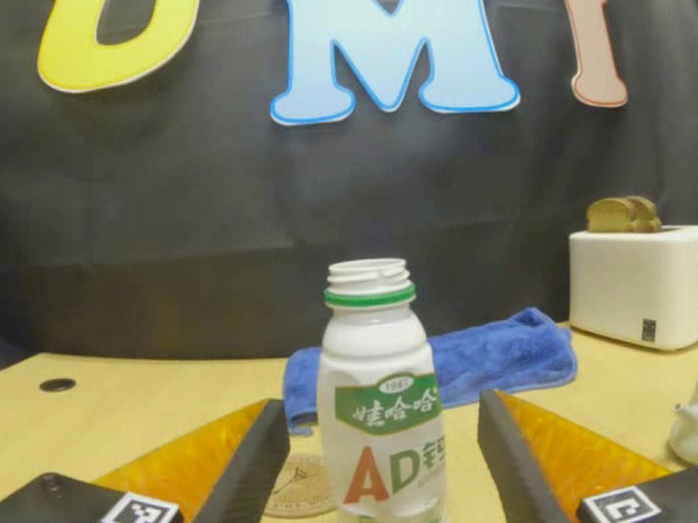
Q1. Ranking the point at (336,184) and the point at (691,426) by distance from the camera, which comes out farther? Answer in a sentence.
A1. That would be the point at (336,184).

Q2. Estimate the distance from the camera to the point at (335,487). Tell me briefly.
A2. Approximately 195 mm.

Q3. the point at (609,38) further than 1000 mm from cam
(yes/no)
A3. no

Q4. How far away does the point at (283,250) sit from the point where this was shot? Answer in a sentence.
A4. The camera is 576 mm from the point at (283,250).

